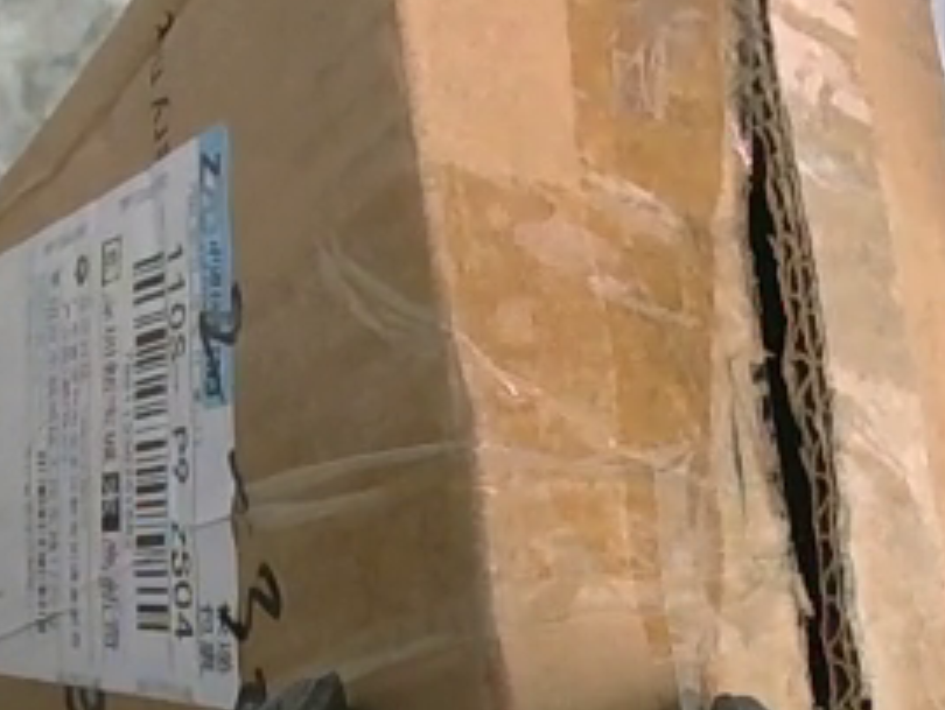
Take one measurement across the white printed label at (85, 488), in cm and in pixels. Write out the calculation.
True span ≈ 7.4 cm
Edges: (83, 212), (88, 688)
Apparent span = √((88 − 83)² + (688 − 212)²) = 476 px
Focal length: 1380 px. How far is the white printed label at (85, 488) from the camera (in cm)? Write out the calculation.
Depth = focal length × true span / apparent span = 1380 × 7.4 / 476 = 21.5 cm
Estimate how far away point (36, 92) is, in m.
0.35
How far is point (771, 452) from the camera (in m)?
0.16
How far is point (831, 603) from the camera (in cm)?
16.4
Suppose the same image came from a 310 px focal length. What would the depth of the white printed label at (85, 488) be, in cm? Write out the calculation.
Depth = focal length × true span / apparent span = 310 × 7.4 / 476 = 4.8 cm
